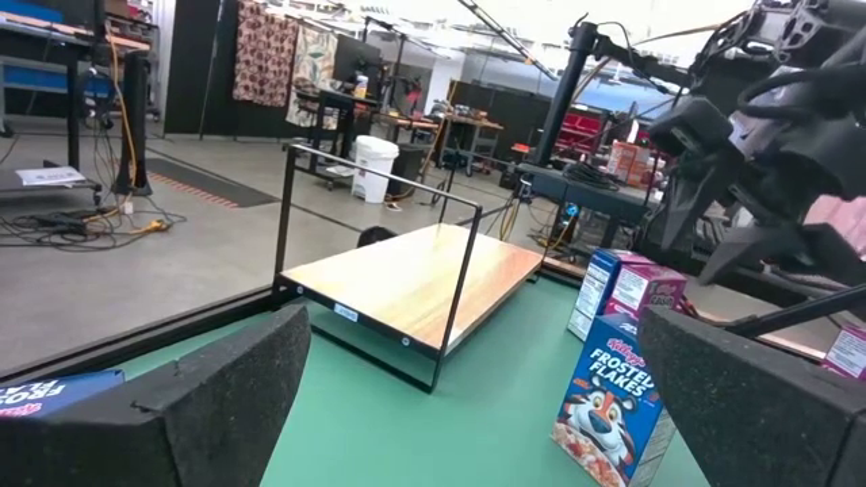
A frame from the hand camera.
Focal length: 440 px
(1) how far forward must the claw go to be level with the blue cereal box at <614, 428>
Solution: 0.154 meters.
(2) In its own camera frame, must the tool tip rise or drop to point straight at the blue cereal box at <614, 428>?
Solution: Down.
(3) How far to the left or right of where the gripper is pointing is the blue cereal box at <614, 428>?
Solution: 0.117 meters to the right.
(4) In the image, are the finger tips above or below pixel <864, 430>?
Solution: Above.
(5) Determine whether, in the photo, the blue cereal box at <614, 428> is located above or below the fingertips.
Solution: Below.
